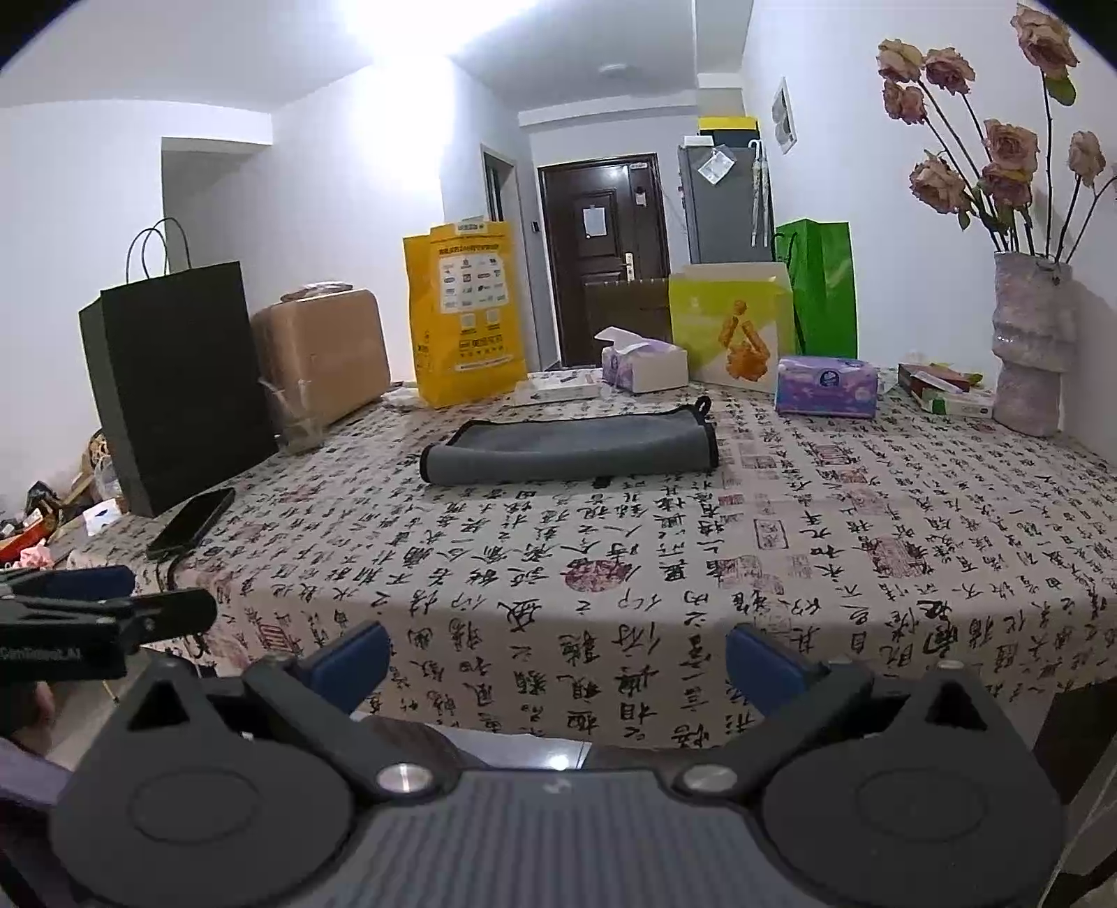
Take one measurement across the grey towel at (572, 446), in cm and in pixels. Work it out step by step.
Real span ≈ 28.7 cm
Endpoints: (420, 462), (714, 432)
Span in pixels = √((714 − 420)² + (462 − 432)²) = 296 px
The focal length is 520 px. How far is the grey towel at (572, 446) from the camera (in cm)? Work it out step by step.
Depth = focal length × real span ÷ span in pixels = 520 × 28.7 ÷ 296 = 50.4 cm
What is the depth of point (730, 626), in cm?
27.5
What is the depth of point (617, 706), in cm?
30.6
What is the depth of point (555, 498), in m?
0.46
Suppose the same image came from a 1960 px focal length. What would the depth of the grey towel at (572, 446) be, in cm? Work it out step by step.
Depth = focal length × real span ÷ span in pixels = 1960 × 28.7 ÷ 296 = 190.0 cm
